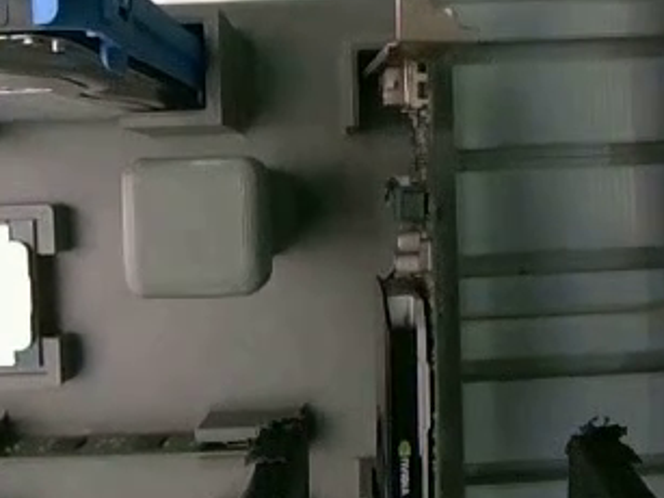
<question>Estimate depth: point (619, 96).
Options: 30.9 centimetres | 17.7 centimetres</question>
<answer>30.9 centimetres</answer>
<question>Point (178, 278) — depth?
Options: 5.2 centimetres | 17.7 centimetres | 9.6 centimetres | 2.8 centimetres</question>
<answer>17.7 centimetres</answer>
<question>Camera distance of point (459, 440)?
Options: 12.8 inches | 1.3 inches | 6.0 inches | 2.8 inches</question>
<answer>12.8 inches</answer>
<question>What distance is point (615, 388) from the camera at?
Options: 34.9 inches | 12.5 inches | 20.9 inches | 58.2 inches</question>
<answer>12.5 inches</answer>
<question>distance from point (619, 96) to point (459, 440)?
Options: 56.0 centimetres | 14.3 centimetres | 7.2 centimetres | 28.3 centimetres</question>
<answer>14.3 centimetres</answer>
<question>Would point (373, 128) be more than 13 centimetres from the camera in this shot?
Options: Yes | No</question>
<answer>Yes</answer>
